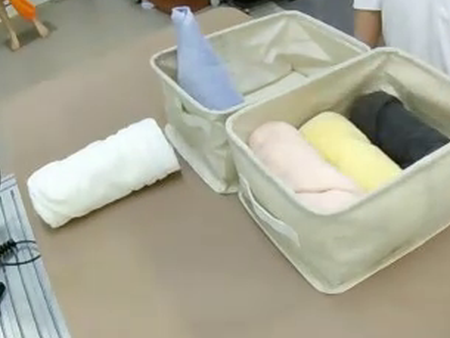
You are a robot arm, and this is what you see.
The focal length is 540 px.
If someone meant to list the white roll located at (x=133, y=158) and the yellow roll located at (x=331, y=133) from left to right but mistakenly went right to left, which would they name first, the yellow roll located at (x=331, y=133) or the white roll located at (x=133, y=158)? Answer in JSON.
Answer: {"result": "the yellow roll"}
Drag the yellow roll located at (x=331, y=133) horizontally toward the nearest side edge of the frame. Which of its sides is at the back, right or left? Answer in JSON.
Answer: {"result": "left"}
